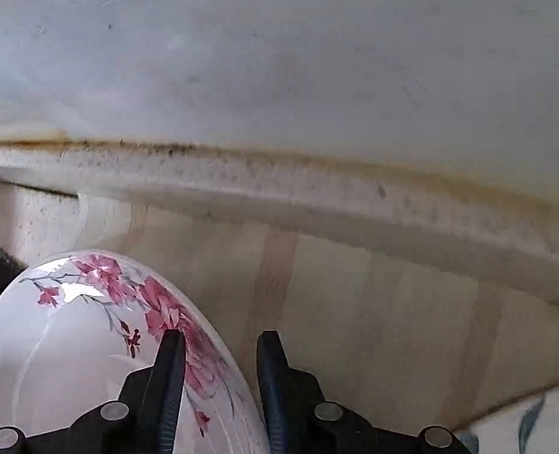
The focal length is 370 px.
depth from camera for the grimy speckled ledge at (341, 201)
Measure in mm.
94 mm
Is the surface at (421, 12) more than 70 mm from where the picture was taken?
no
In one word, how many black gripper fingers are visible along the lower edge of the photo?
Two
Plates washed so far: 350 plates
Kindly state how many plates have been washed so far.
350 plates
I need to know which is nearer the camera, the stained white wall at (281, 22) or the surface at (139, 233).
the stained white wall at (281, 22)
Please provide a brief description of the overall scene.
A white plate decorated with pink flowers is at the lower left, and part of another patterned white item appears in the lower right corner. Behind them is a pale ledge with dark specks and brownish staining, below a whitish upright surface. Parts of a black gripper are visible at the bottom of the view.
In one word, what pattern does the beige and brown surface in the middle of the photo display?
Stripes
